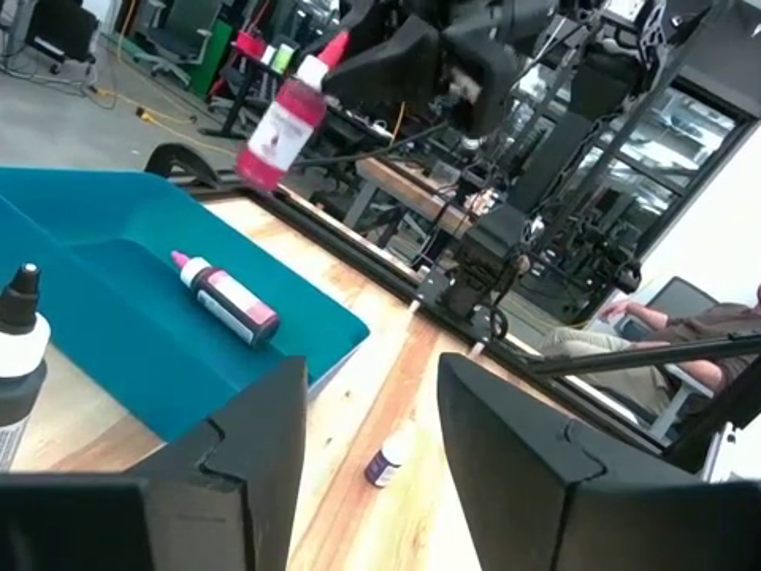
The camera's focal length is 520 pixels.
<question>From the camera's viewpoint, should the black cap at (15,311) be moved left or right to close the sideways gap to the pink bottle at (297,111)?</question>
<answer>right</answer>
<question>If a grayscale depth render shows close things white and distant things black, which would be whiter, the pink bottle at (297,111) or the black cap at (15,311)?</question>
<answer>the black cap</answer>
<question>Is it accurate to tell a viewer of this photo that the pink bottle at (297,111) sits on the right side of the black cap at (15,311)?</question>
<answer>yes</answer>
